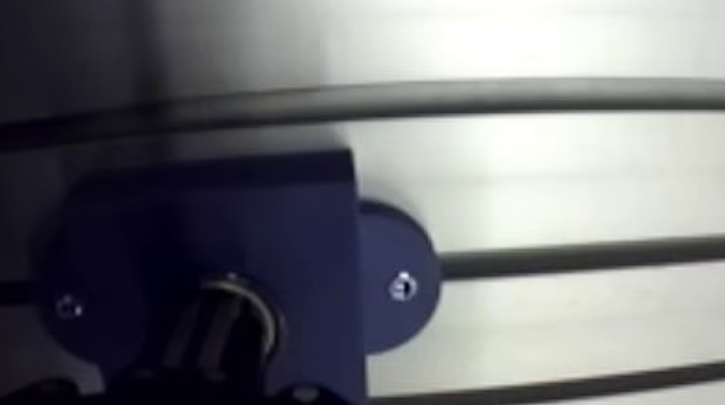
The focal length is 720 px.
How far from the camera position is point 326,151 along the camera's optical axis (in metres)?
0.189

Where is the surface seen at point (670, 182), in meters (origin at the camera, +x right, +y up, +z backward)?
(0.092, 0.007, -0.199)

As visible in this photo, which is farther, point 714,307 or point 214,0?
point 714,307

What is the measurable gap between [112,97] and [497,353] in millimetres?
138

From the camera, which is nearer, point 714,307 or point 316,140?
point 316,140

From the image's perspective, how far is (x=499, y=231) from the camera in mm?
202

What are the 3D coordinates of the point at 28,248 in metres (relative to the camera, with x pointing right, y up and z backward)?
(-0.099, -0.012, -0.196)

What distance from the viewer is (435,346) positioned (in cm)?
21.6

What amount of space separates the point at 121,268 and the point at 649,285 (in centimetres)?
15.7

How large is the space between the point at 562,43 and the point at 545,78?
0.48 inches

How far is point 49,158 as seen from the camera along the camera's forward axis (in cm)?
18.6

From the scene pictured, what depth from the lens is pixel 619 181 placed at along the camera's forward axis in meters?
0.198

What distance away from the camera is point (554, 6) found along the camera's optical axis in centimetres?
17.8

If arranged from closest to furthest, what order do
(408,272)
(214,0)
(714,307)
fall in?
(214,0), (408,272), (714,307)

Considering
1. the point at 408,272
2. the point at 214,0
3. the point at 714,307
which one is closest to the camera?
the point at 214,0

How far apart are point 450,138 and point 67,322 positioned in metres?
0.122

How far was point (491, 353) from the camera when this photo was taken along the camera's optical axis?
21.8 cm

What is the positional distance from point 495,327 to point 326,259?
6.8cm

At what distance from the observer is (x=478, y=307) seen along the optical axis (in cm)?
21.1

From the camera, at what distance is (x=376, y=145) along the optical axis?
0.191 m

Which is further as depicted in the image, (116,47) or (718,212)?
(718,212)

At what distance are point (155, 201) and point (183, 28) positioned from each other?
0.045 meters

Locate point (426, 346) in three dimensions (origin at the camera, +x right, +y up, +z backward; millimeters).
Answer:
(20, -44, -216)
